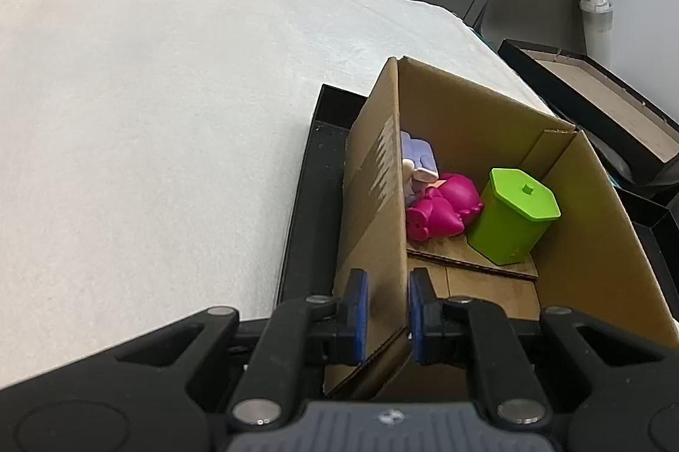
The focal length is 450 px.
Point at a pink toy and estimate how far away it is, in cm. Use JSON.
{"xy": [446, 207], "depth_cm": 28.7}
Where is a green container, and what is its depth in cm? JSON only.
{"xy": [520, 209], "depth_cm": 28.3}
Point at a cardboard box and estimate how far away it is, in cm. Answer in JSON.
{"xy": [591, 264], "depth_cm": 26.5}
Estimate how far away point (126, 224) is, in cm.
23.1
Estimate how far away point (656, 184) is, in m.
0.699
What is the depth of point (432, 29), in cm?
64.0
